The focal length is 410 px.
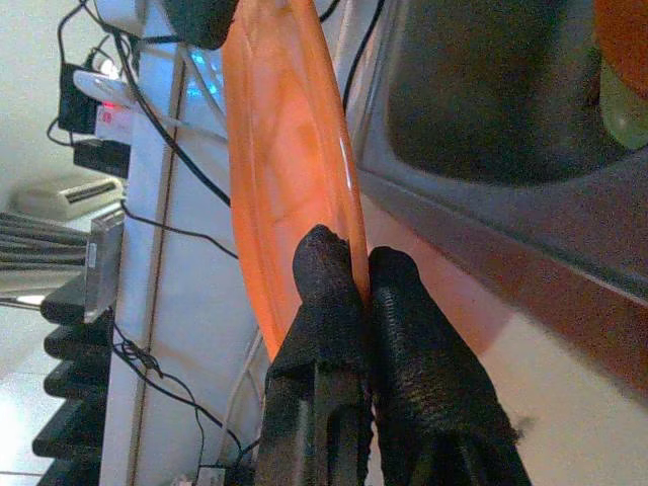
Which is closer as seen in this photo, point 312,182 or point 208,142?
point 312,182

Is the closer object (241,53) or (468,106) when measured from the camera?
(241,53)

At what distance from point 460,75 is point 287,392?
389 mm

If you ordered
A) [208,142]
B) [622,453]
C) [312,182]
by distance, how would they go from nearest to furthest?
[622,453] → [312,182] → [208,142]

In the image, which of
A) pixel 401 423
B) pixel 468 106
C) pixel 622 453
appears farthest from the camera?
pixel 468 106

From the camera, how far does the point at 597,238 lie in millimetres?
103

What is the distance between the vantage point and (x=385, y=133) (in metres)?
0.366

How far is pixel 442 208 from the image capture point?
0.205m

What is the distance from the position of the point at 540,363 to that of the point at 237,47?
0.661 feet

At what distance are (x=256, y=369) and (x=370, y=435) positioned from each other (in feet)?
1.708

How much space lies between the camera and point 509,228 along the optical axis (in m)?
0.143

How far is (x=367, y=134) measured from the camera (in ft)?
1.336

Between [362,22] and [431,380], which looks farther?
[362,22]

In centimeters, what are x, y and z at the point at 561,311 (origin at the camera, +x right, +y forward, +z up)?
(6.4, 11.1, -1.7)

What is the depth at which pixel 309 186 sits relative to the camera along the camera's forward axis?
177mm

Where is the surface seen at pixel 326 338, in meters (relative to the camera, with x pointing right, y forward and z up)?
(0.000, 0.066, -0.015)

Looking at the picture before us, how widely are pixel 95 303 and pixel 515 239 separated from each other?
1.491 feet

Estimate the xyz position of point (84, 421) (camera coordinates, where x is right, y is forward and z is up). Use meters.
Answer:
(-0.369, 0.629, -0.265)

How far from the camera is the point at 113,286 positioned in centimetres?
48.1

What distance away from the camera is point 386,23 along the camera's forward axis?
15.73 inches

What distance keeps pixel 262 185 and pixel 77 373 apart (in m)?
0.551

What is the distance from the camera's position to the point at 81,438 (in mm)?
609

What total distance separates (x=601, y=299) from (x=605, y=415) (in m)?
0.027
